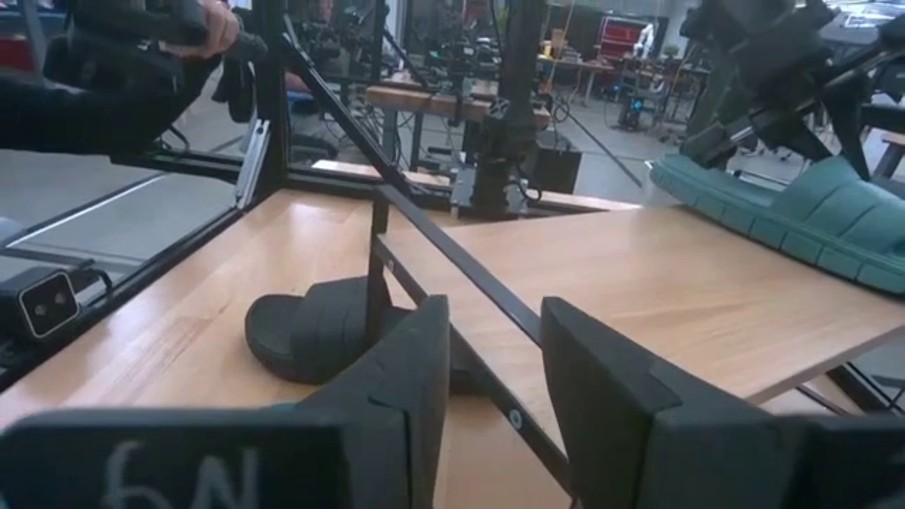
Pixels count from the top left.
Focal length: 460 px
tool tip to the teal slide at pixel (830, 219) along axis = 0.22 m
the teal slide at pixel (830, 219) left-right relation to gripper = right
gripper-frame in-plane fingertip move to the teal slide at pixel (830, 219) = 0.27 m to the right / 0.04 m down
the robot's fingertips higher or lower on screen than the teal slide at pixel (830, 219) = lower
